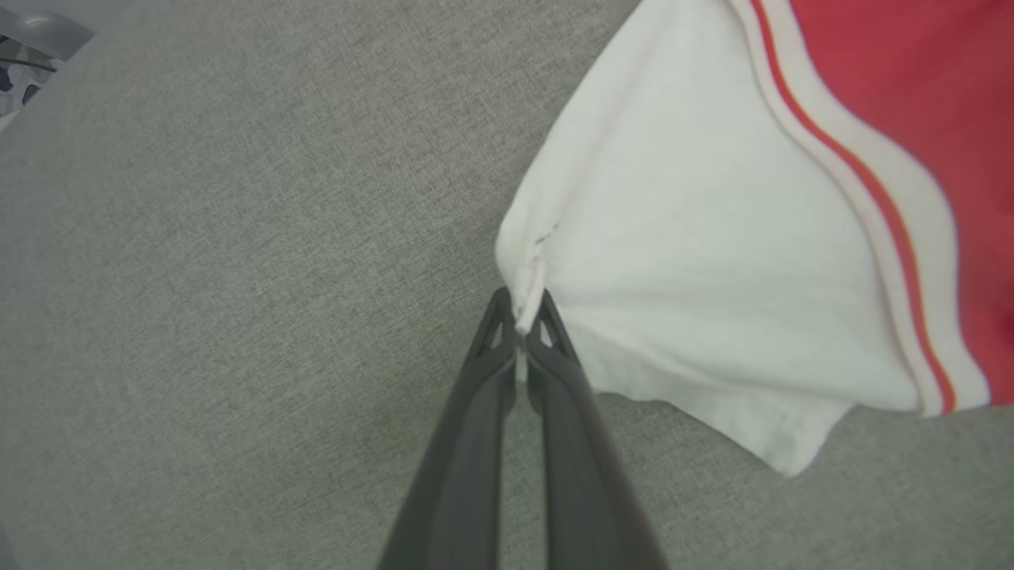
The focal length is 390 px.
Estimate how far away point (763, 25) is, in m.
0.117
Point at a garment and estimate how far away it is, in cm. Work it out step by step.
Location: (684, 228)
Opposite edges: (606, 49), (784, 472)
Apparent size = √((784 − 606)² + (472 − 49)²) = 459 px
True size ≈ 14.1 cm
Depth = focal length × true size ÷ apparent size = 390 × 14.1 ÷ 459 = 12.0 cm
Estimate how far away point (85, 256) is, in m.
0.152
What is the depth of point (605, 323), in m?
0.121
